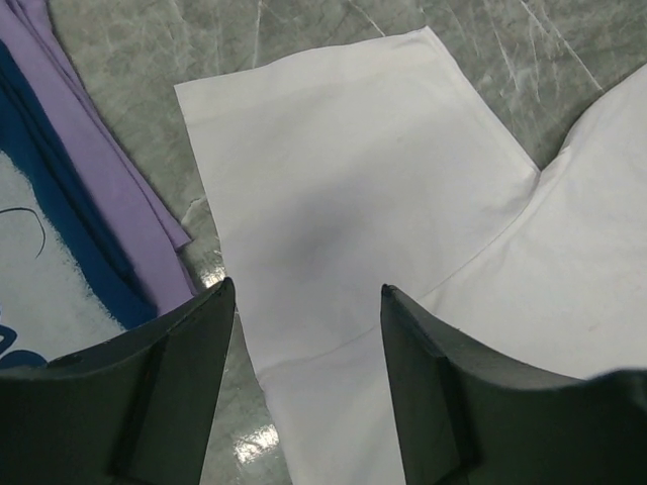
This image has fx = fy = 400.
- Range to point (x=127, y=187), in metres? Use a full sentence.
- Along the camera's viewing axis, point (x=127, y=187) is 0.239 meters out.
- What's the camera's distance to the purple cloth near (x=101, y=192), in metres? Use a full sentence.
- Measured from the camera, the purple cloth near (x=101, y=192) is 0.236 meters away.
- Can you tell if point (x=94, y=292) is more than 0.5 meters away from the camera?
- no
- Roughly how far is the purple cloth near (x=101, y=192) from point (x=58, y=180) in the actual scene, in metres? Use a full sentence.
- In the real scene, the purple cloth near (x=101, y=192) and point (x=58, y=180) are separated by 0.023 meters, point to point.
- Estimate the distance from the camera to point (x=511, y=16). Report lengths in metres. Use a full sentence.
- The distance between the lens and point (x=511, y=16) is 0.287 meters.
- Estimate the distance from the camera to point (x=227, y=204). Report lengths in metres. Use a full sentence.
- Judging by eye, point (x=227, y=204) is 0.260 meters from the camera.
